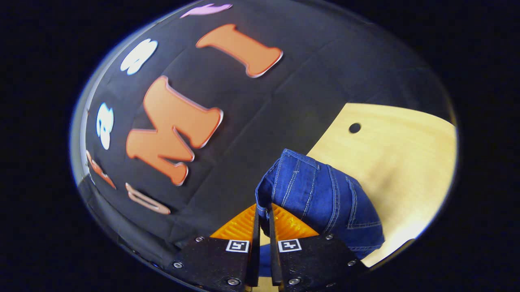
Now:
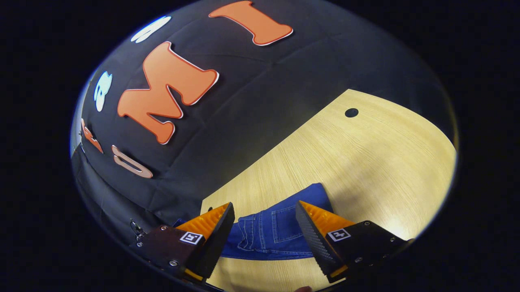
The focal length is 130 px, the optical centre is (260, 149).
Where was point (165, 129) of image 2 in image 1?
[178, 171]
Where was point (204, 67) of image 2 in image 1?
[207, 104]
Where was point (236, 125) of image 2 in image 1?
[248, 161]
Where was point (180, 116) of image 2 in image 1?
[191, 158]
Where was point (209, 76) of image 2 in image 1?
[213, 116]
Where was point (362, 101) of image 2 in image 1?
[362, 114]
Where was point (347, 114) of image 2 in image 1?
[351, 130]
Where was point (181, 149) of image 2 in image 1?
[197, 188]
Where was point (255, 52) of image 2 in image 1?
[252, 85]
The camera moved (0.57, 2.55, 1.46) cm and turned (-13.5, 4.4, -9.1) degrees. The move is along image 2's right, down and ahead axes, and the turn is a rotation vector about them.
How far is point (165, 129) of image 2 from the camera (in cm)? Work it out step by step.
Same point in image 1: (178, 171)
Lens distortion: too large to triangulate
Depth ≈ 37.4 cm
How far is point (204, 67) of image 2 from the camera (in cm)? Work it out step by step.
Same point in image 1: (207, 104)
Lens distortion: too large to triangulate
Depth ≈ 28.7 cm
